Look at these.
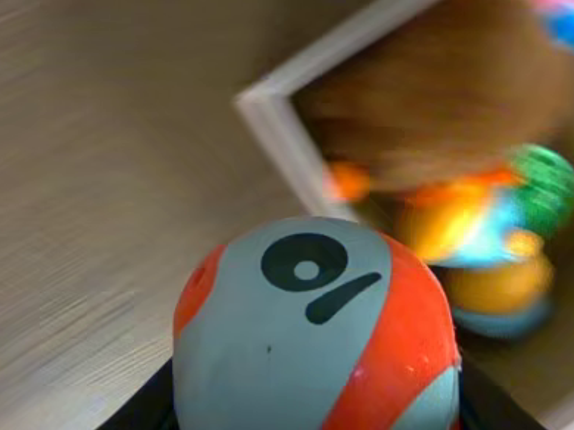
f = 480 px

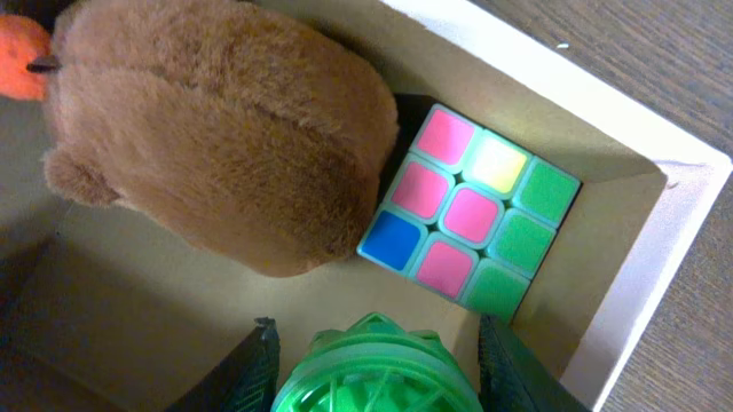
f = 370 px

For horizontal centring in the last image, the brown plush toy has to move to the right.
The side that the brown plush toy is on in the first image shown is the right.
